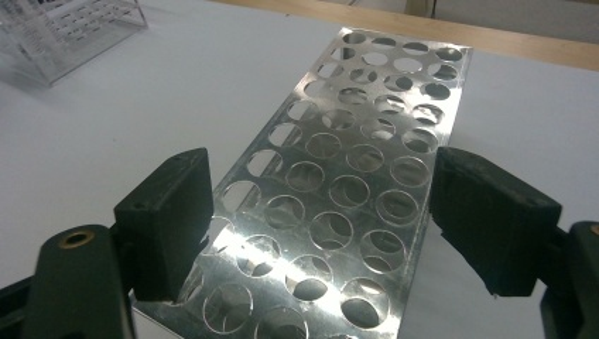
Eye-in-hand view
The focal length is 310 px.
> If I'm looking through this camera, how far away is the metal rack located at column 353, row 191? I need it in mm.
150 mm
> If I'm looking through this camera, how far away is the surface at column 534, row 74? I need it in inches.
12 in
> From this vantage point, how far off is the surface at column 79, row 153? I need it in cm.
28 cm
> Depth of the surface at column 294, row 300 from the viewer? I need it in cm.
12 cm
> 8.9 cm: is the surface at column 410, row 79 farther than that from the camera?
yes
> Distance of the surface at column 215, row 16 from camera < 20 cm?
no
